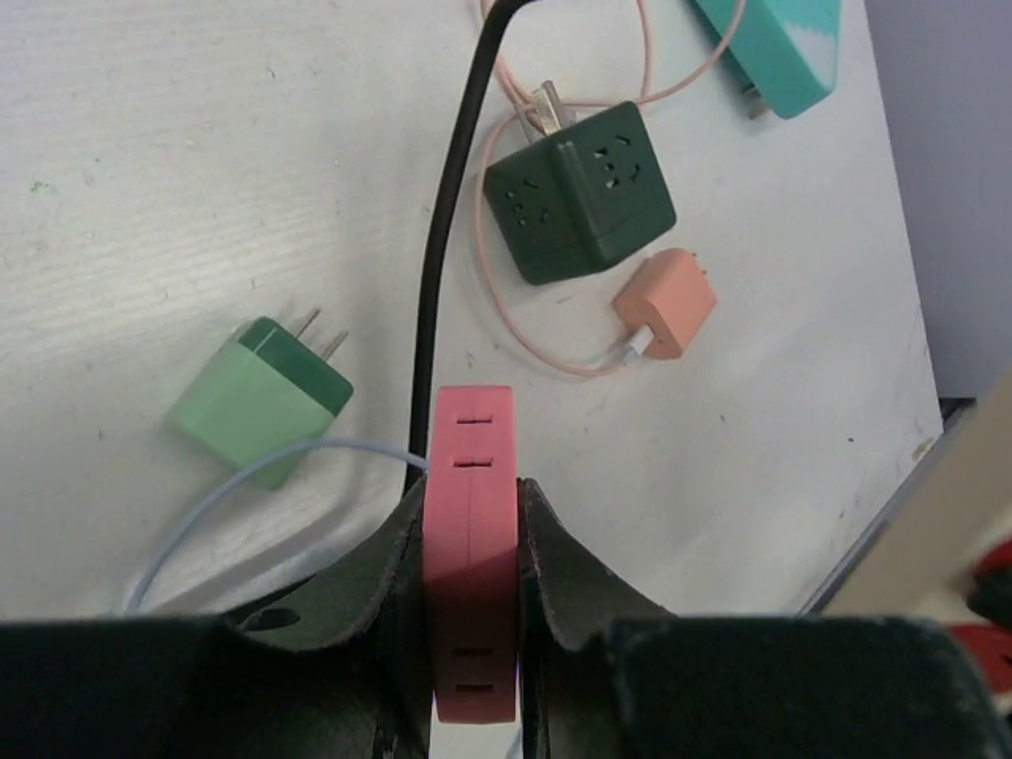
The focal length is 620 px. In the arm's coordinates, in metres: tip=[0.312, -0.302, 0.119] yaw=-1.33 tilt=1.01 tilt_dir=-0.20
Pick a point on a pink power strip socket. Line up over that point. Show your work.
Pink power strip socket: pixel (468, 522)
Spot straight below the gripper: (333, 455)
Offset right in the picture ≈ -0.025 m, ignoring height (the point only appears right of the landing spot because of the viewpoint)
Offset up in the picture ≈ 0.000 m
Picture right, in the arm's axes = (cos(yaw), sin(yaw)) = (cos(-1.33), sin(-1.33)) = (0.238, -0.971)
Picture up, in the arm's axes = (-sin(yaw), cos(yaw)) = (0.971, 0.238)
Move = offset right × picture right + offset up × picture up = -0.025 × (0.238, -0.971) + 0.000 × (0.971, 0.238) = (-0.006, 0.024) m
Target = tip + move = (0.312, -0.302) + (-0.006, 0.024) = (0.306, -0.278) m
Length of the move = √((-0.006)² + 0.024²) = 0.025 m
Lined up already (within 0.02 m)? 0.025 ≥ 0.02, so no
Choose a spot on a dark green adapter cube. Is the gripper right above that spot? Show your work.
Dark green adapter cube: pixel (577, 198)
Spot straight below the gripper: (333, 455)
Offset right in the picture ≈ 0.078 m
Offset up in the picture ≈ 0.100 m
Picture right, in the arm's axes = (cos(yaw), sin(yaw)) = (cos(-1.33), sin(-1.33)) = (0.238, -0.971)
Picture up, in the arm's axes = (-sin(yaw), cos(yaw)) = (0.971, 0.238)
Move = offset right × picture right + offset up × picture up = 0.078 × (0.238, -0.971) + 0.100 × (0.971, 0.238) = (0.116, -0.052) m
Target = tip + move = (0.312, -0.302) + (0.116, -0.052) = (0.428, -0.354) m
Length of the move = √(0.116² + (-0.052)²) = 0.127 m
Lined up (within 0.02 m)? 0.127 ≥ 0.02, so no
